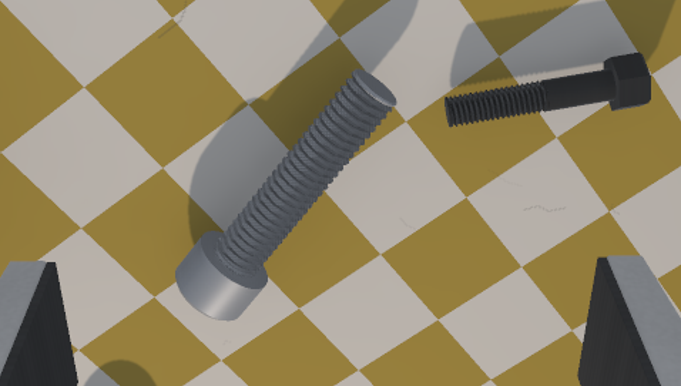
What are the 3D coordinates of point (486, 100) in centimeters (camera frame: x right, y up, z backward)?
(2.7, 1.7, -17.7)

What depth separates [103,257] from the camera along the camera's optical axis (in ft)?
0.64

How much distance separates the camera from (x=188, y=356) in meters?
0.21

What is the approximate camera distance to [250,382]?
0.694 ft

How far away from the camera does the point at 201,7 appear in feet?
0.56

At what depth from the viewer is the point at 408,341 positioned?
209mm

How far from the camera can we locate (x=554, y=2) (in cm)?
17.5

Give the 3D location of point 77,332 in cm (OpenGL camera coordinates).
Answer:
(-5.4, -2.9, -20.2)

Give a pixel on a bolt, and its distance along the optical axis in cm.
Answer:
[281,202], 17.8 cm

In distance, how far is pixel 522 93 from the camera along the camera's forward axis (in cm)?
17.6

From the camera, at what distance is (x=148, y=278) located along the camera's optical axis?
197mm
